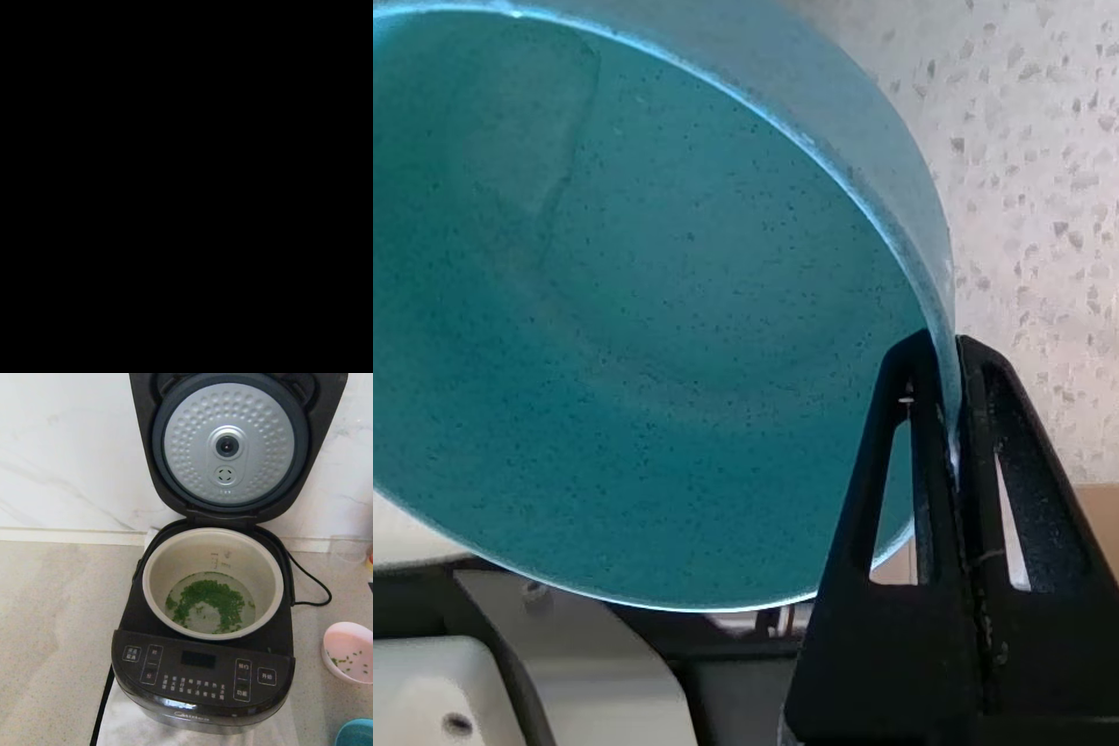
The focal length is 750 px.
Who's closer to the camera, the point at (381, 705) or the blue bowl located at (558, 287)? Format: JSON
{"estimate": "blue bowl located at (558, 287)"}

Give me the range from the camera to the point at (466, 504). I need it in centimetres. Round it. Format: JSON
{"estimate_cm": 15}

What's the distance to the point at (721, 165) from the camera position in centimetres? Round it. Format: JSON
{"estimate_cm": 15}

quick q: the point at (676, 484) under 38cm from the cam? Format: JSON
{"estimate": true}

How far back from the lens is the point at (588, 400) in centimetres? Round it. Format: JSON
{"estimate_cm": 17}

